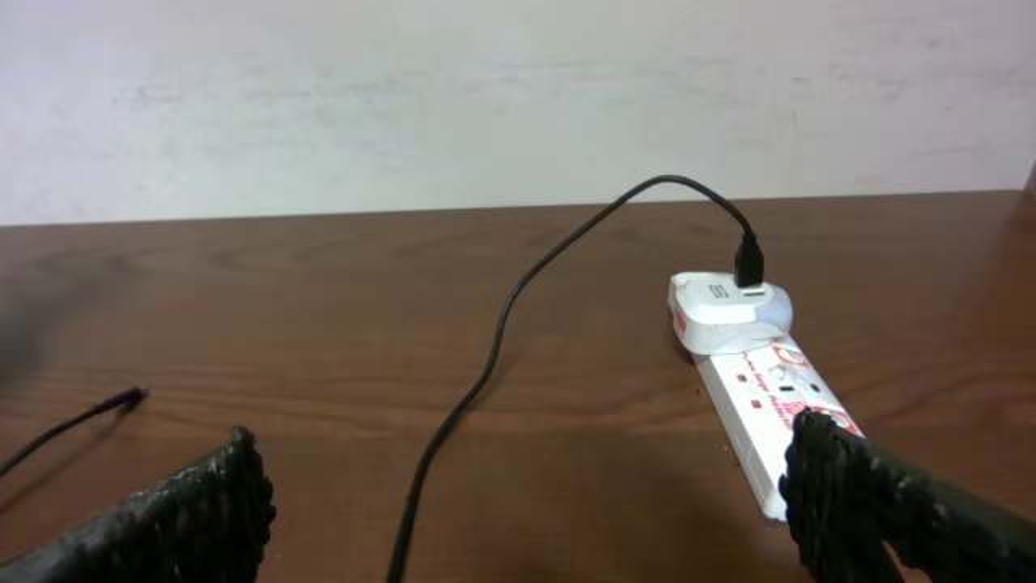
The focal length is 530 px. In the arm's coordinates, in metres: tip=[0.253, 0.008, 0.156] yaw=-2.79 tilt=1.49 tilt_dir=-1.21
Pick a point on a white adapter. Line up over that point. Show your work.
White adapter: pixel (732, 323)
Spot straight below the gripper: below the picture
Gap right in the picture ~ 0.128 m
Gap up in the picture ~ 0.206 m
Picture right, in the arm's axes = (cos(yaw), sin(yaw)) = (cos(-2.79), sin(-2.79)) = (-0.939, -0.344)
Picture up, in the arm's axes = (-sin(yaw), cos(yaw)) = (0.344, -0.939)
Move = gap right * picture right + gap up * picture up = 0.128 * (-0.939, -0.344) + 0.206 * (0.344, -0.939) = (-0.049, -0.237) m
Target = tip + move = (0.253, 0.008) + (-0.049, -0.237) = (0.204, -0.229) m
Distance to move = sqrt((-0.049)**2 + (-0.237)**2) = 0.242 m
Lined up before moving (within 0.02 m)? 0.242 >= 0.02, so no
